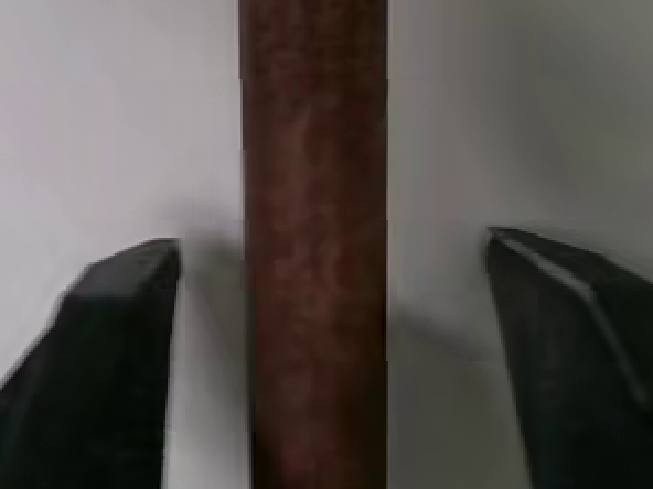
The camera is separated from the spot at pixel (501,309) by 10 centimetres.
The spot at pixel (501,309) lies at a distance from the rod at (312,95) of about 4 centimetres.
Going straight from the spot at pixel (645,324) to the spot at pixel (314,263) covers 3 centimetres.
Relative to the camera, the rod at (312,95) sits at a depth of 8 centimetres.
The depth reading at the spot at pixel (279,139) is 8 centimetres.
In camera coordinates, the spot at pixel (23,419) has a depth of 7 centimetres.
